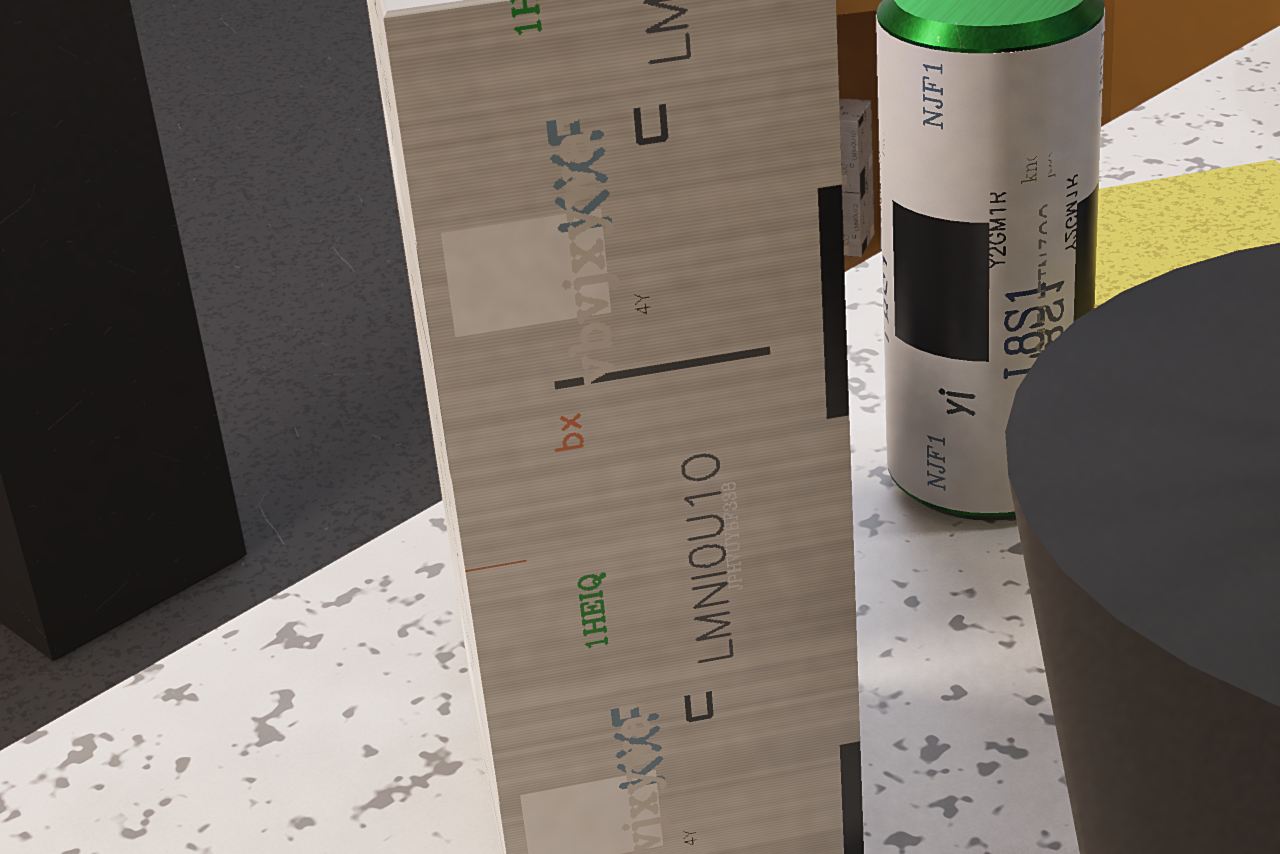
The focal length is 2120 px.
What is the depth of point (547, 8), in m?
0.33
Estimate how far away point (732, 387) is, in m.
0.37
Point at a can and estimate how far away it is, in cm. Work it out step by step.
Position in the image: (980, 224)
Opposite edges: (882, 260), (1095, 260)
Apparent size = 1095 - 882 = 213 px
True size ~ 5.2 cm
Depth = focal length * true size / apparent size = 2120 * 5.2 / 213 = 51.8 cm
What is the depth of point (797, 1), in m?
0.33
